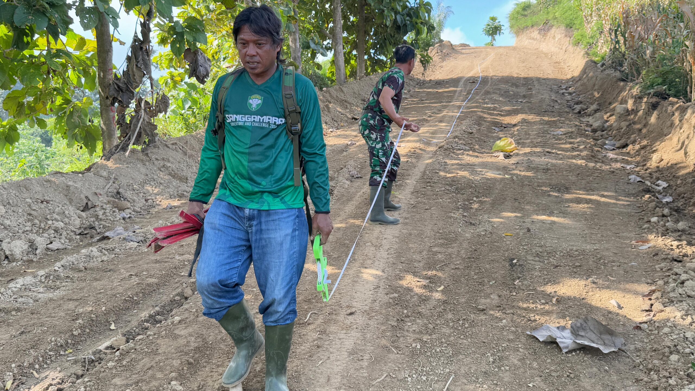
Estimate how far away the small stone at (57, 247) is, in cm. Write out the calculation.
Edges: (45, 248), (64, 244)
True span ≈ 19.0 cm
Span in the image = √((64 − 45)² + (248 − 244)²) = 19 px
Focal length ≈ 490 px
Depth = focal length × true span / span in the image = 490 × 19.0 / 19 = 490.0 cm
